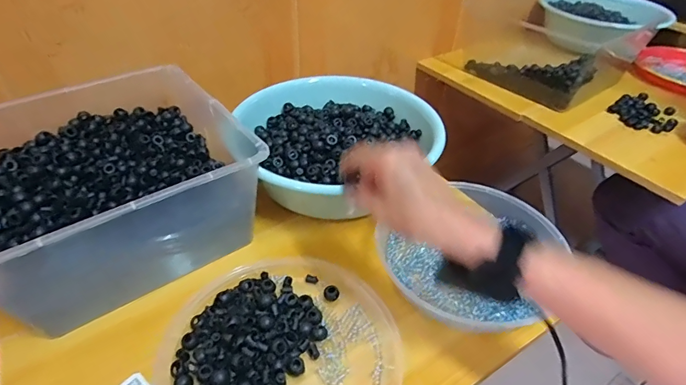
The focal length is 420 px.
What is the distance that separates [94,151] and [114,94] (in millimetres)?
112

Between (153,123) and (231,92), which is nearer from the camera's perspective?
(153,123)

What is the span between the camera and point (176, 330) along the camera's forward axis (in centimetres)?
42.5

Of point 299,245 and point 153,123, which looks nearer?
point 299,245

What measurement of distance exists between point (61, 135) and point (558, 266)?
598 mm

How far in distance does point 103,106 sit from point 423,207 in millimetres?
511

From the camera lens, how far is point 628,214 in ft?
2.460

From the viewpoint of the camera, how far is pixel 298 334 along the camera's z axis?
1.403ft

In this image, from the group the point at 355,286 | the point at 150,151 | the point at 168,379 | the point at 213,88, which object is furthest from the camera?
the point at 213,88

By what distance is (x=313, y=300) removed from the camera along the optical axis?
1.547 feet

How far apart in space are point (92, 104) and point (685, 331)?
0.705 meters

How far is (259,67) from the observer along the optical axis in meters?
0.741

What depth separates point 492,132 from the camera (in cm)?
109.4

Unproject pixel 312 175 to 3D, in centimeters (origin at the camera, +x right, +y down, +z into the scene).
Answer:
(-4.0, -2.2, 54.3)

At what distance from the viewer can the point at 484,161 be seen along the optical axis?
3.765 ft

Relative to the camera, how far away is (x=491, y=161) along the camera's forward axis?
113.7 centimetres

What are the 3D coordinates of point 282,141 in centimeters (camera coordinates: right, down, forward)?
(-8.8, -7.3, 59.5)

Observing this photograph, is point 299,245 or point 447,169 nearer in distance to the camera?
point 299,245

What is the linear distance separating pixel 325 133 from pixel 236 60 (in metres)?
0.260

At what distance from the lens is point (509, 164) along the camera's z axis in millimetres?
1122

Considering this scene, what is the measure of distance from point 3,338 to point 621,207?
0.923 meters

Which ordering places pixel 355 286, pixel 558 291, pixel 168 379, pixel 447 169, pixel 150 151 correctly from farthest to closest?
1. pixel 447 169
2. pixel 150 151
3. pixel 355 286
4. pixel 168 379
5. pixel 558 291

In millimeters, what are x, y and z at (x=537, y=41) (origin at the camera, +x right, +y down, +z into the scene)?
(465, -361, 1003)
